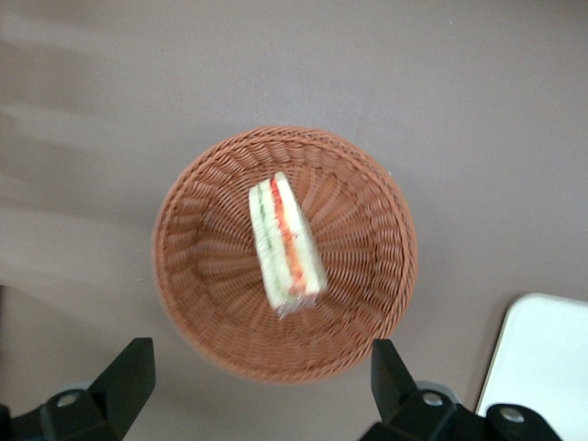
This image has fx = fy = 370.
The reddish-brown woven basket seen at (186, 307) has a depth from the camera of 43.1cm.
Along the camera's viewing axis, the cream tray seen at (547, 364) is 47.8cm out.
Seen from the camera, the spot at (515, 263) lies at a depth of 46.1cm.
By my estimate, the sandwich seen at (286, 243) is 35.8cm from the camera.
The vector from the sandwich seen at (286, 243) to the cream tray seen at (547, 364) has a length of 39.6cm.
The depth of the spot at (175, 300) is 42.2cm.
distance from the reddish-brown woven basket seen at (186, 307) to the spot at (160, 399) is roughly 16.4cm
